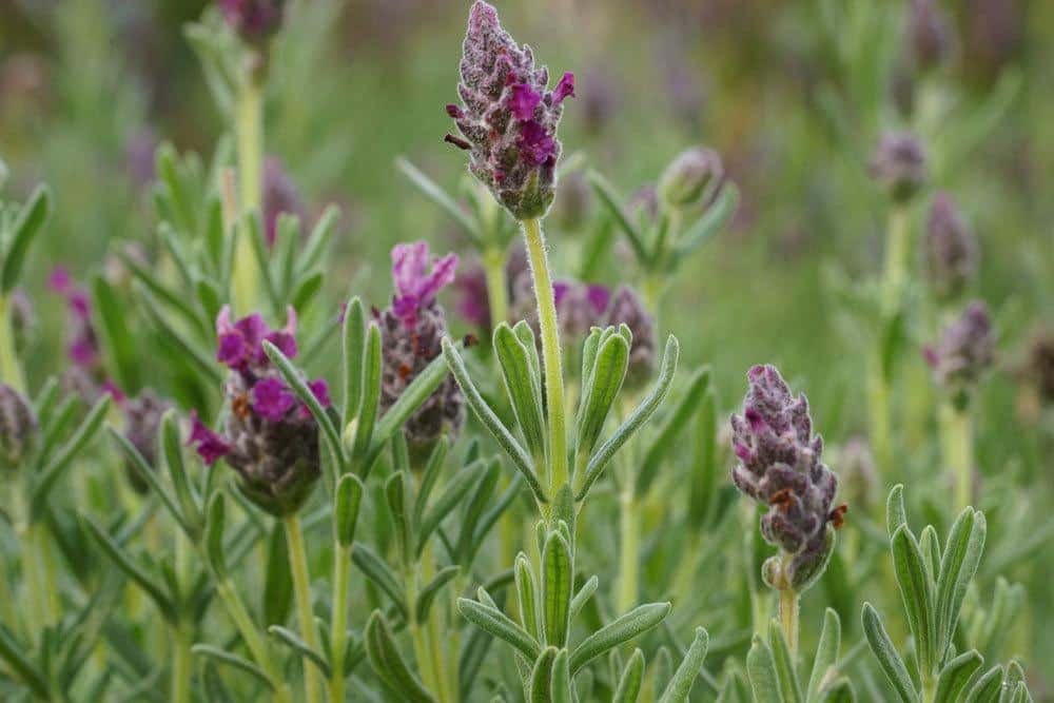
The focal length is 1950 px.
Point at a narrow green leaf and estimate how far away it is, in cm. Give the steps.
Pixel: (631, 420)
Edge pixels: (577, 500), (678, 346)
Size in pixels = √((678 − 577)² + (500 − 346)²) = 184 px
Physical size ≈ 2.3 cm
Distance from the camera = focal length × physical size ÷ size in pixels = 1950 × 2.3 ÷ 184 = 24.4 cm
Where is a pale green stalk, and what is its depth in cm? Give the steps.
Pixel: (548, 353)
Edge pixels: (533, 218), (554, 494)
Size in pixels = √((554 − 533)² + (494 − 218)²) = 277 px
Physical size ≈ 3.3 cm
Distance from the camera = focal length × physical size ÷ size in pixels = 1950 × 3.3 ÷ 277 = 23.2 cm
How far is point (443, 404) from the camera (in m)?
0.274
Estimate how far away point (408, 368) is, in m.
0.266
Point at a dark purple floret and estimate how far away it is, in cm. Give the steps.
Pixel: (786, 475)
Edge pixels: (759, 366), (809, 583)
Size in pixels = √((809 − 759)² + (583 − 366)²) = 223 px
Physical size ≈ 2.8 cm
Distance from the camera = focal length × physical size ÷ size in pixels = 1950 × 2.8 ÷ 223 = 24.5 cm
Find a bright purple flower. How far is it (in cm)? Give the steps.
Pixel: (418, 278)
Edge pixels: (403, 320), (427, 242)
Size in pixels = √((427 − 403)² + (320 − 242)²) = 82 px
Physical size ≈ 1.1 cm
Distance from the camera = focal length × physical size ÷ size in pixels = 1950 × 1.1 ÷ 82 = 26.2 cm
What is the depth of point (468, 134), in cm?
24.0
